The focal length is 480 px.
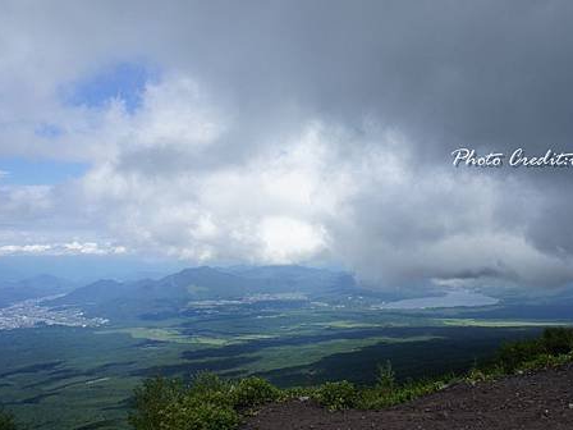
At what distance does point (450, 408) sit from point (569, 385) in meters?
3.71

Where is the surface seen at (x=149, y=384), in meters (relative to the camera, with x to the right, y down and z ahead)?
(-10.89, 13.47, 38.99)

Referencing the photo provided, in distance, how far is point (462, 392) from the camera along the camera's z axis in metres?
15.9

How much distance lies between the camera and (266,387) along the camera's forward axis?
18.7 m

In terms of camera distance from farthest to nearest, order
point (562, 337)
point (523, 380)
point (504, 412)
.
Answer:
point (562, 337), point (523, 380), point (504, 412)

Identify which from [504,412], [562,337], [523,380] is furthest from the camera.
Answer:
[562,337]

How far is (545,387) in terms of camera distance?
1451 centimetres

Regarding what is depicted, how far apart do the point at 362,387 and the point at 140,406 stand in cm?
2410

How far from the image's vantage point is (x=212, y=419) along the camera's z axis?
15.1 m

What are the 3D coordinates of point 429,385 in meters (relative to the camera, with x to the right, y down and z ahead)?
(5.30, 6.31, 17.48)

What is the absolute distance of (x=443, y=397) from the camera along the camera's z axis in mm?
15771

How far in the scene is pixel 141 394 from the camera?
1549 inches

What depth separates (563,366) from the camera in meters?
16.5

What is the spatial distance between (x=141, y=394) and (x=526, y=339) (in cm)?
2929

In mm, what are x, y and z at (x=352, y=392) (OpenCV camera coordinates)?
(2416, 6436, 17358)

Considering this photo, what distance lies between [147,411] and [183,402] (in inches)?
571

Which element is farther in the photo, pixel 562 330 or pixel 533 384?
pixel 562 330

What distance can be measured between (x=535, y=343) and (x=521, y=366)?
8124 millimetres

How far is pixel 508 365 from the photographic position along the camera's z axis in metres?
20.2

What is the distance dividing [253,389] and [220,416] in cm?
327

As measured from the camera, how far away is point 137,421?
88.2 feet

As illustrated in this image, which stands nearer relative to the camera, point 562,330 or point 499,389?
point 499,389

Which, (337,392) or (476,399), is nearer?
(476,399)
